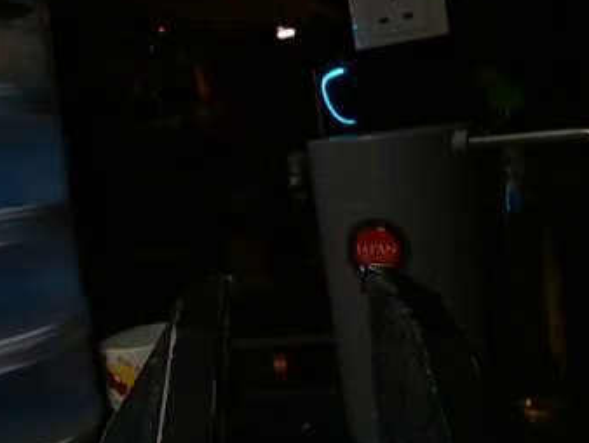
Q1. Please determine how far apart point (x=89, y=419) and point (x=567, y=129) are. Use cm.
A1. ~43.8cm

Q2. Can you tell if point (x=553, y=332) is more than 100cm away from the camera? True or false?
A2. false

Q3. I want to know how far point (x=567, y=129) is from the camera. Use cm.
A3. ~43.3cm

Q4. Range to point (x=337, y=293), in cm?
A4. ~53.5cm

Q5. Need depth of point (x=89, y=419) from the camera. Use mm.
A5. ~594mm

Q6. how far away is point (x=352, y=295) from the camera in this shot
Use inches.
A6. ~20.5in

